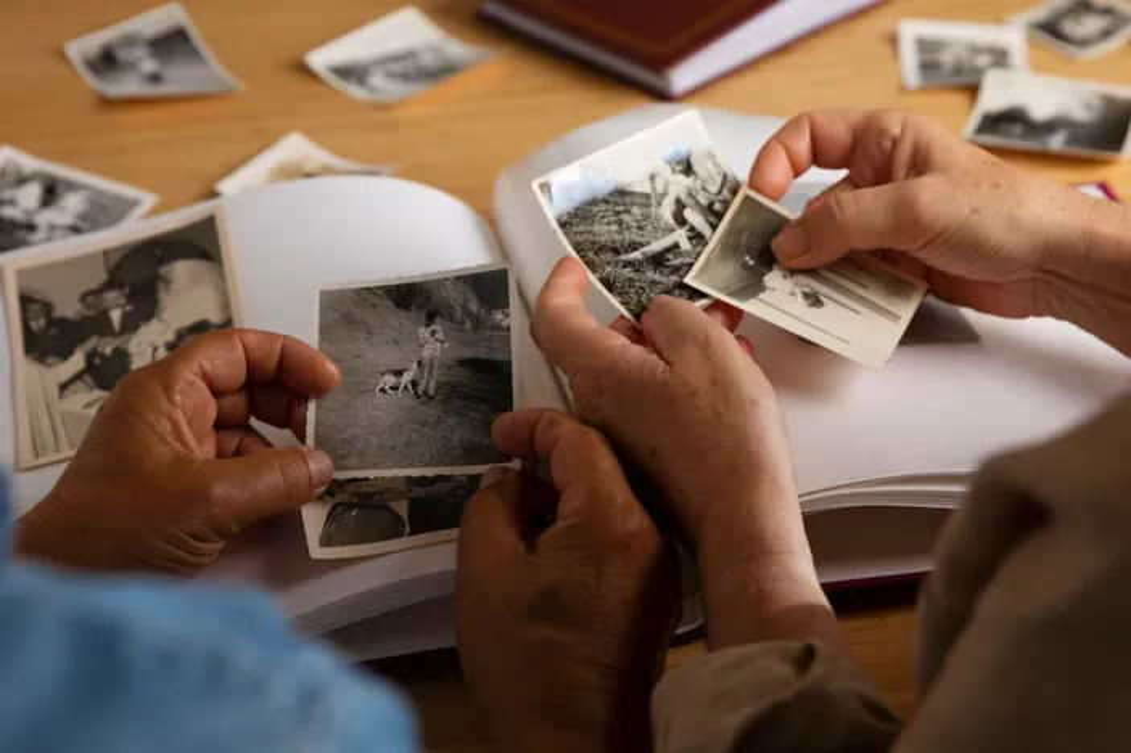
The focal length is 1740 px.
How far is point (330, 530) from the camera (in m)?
0.606
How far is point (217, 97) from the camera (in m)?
0.835
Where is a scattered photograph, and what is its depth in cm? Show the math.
Location: (806, 298)
Edge pixels: (710, 245), (904, 330)
Span in pixels = sqrt((904 - 710)^2 + (330 - 245)^2) = 212 px
Real span ≈ 8.2 cm
Distance from the camera = focal length * real span / span in pixels = 1740 * 8.2 / 212 = 67.3 cm
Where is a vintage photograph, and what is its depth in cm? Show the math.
Location: (106, 322)
Edge pixels: (16, 403), (219, 219)
Span in pixels = sqrt((219 - 16)^2 + (403 - 219)^2) = 274 px
Real span ≈ 10.9 cm
Distance from the camera = focal length * real span / span in pixels = 1740 * 10.9 / 274 = 69.2 cm
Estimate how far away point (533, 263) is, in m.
0.702
